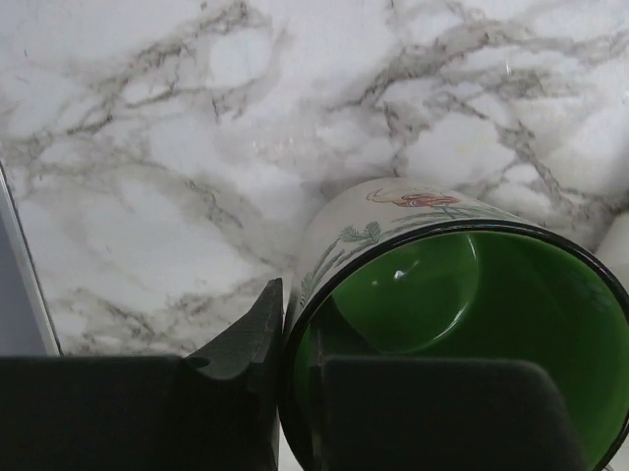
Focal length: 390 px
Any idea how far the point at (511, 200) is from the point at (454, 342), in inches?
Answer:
The actual distance between the point at (511, 200) and the point at (454, 342) is close to 3.3 in.
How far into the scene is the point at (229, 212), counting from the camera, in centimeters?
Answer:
The point at (229, 212) has a depth from the camera of 22.6 cm.
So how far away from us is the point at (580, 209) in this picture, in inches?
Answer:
Measured from the camera, the point at (580, 209) is 8.2 in away.
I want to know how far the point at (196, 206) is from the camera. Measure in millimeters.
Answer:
In this image, the depth of the point at (196, 206) is roughly 227 mm.
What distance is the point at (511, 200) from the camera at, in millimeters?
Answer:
The point at (511, 200) is at a depth of 211 mm.
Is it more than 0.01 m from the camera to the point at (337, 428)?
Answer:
yes
